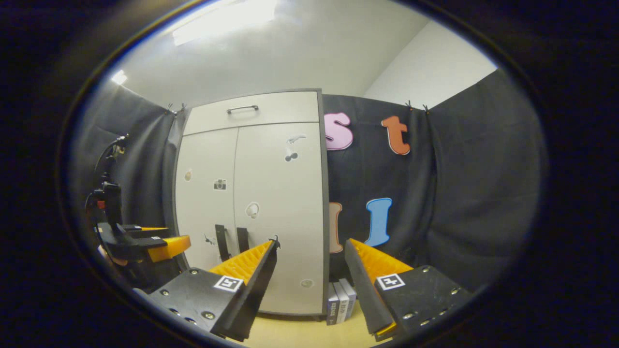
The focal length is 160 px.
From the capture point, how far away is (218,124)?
44.4 centimetres

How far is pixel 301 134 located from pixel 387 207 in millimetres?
631

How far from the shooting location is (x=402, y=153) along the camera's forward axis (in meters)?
0.782

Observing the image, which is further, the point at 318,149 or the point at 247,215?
the point at 318,149

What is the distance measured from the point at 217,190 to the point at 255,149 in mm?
177

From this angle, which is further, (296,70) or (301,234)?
(296,70)

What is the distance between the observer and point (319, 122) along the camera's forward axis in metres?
0.461

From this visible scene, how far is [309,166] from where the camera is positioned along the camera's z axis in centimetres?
42.5

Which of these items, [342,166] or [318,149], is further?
[342,166]

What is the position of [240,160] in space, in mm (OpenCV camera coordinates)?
(-203, -55, 412)

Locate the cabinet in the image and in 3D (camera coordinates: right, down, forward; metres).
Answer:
[280, 193], at (-0.079, 0.049, 0.406)

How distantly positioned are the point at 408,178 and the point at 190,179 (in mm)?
1030

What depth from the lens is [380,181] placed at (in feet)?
2.486

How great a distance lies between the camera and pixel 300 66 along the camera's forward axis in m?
1.530

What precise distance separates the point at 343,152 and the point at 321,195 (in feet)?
1.405

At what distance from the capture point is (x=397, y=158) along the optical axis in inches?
30.71

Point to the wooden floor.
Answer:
(300, 330)

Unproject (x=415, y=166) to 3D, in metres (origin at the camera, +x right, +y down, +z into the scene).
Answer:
(0.632, -0.079, 0.782)

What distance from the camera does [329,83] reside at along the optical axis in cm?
196.9
